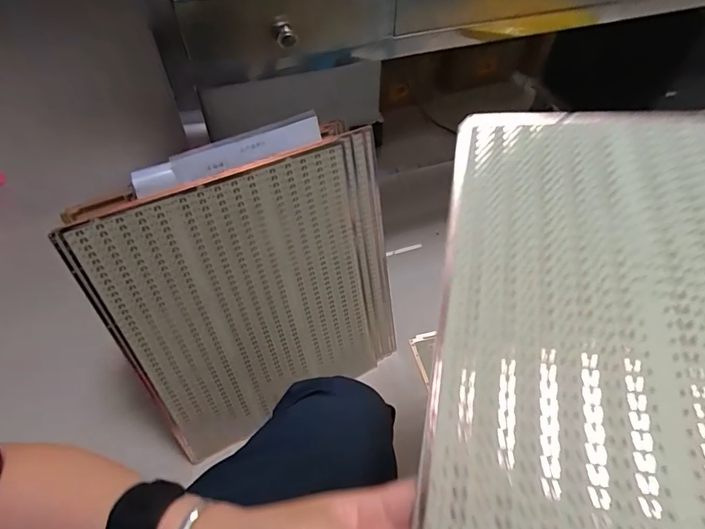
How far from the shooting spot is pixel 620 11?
0.74 metres

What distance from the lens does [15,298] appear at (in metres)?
1.39

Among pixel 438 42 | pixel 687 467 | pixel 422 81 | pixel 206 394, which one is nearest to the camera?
pixel 687 467

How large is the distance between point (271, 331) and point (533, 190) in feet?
1.76

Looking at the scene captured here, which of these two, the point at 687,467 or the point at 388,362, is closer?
the point at 687,467

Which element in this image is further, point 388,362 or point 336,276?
point 388,362

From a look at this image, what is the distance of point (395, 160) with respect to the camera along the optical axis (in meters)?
1.43

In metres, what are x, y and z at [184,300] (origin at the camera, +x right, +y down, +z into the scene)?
(-0.256, 0.054, 0.669)

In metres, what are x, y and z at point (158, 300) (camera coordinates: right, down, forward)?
(-0.286, 0.053, 0.649)

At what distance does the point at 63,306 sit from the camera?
56.88 inches

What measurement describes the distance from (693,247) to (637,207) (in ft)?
0.16

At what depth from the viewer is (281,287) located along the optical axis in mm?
746

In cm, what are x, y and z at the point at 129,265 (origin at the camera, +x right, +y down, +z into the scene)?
(-30.5, 0.1, 60.1)

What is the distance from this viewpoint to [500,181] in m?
0.38

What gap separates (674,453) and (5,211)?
166.8cm

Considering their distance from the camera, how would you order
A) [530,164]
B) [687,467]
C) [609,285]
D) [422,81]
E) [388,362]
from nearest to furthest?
[687,467]
[609,285]
[530,164]
[388,362]
[422,81]

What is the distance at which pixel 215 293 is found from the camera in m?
0.69

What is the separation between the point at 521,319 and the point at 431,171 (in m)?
0.93

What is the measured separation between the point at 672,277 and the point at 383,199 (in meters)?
0.95

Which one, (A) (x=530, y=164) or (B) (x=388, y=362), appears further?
(B) (x=388, y=362)

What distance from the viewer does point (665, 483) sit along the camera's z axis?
0.24 meters

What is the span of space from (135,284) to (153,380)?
0.614 ft

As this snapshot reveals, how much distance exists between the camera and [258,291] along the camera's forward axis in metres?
0.73
